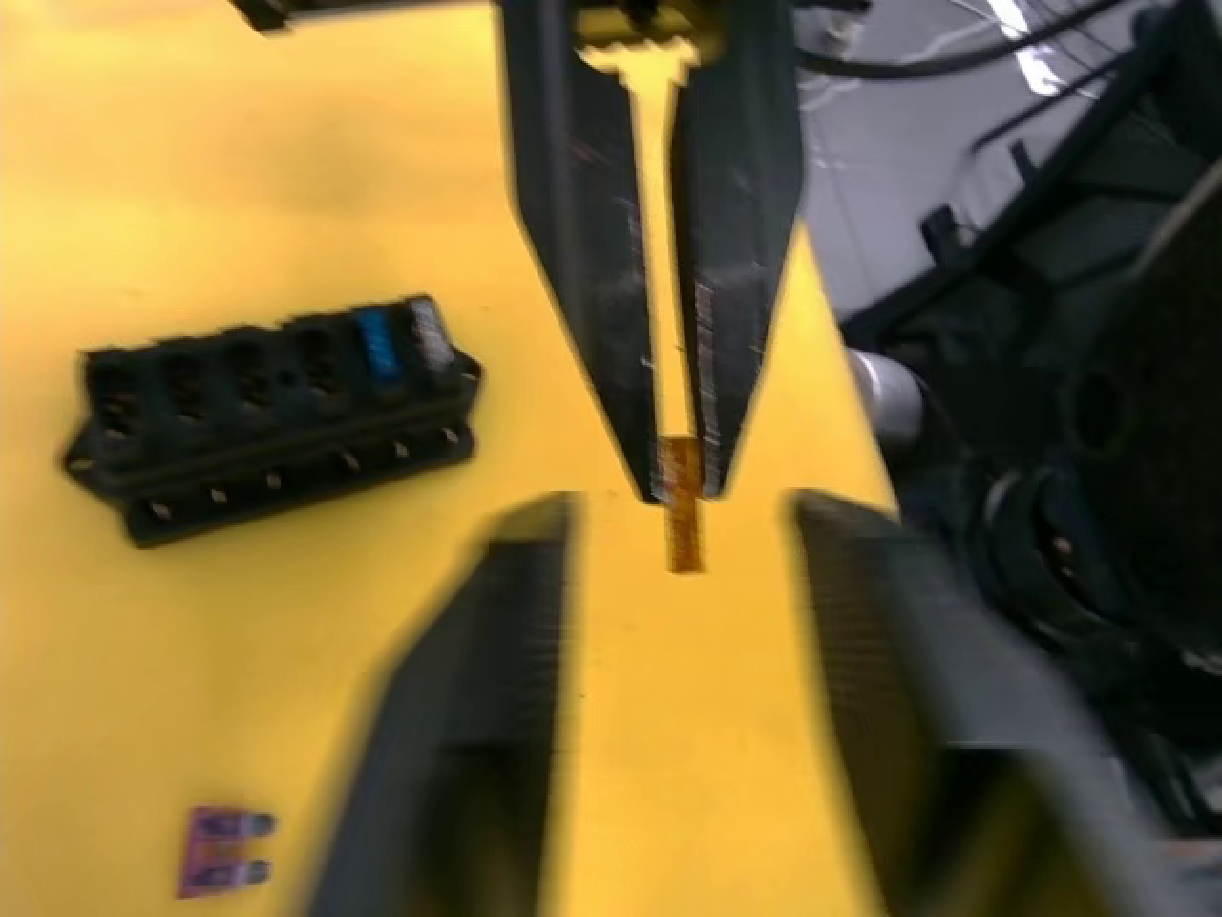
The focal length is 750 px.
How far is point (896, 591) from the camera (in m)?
0.07
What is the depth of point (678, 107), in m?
0.09
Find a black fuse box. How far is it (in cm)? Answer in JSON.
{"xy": [266, 413], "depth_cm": 18.3}
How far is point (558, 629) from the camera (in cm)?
7.4
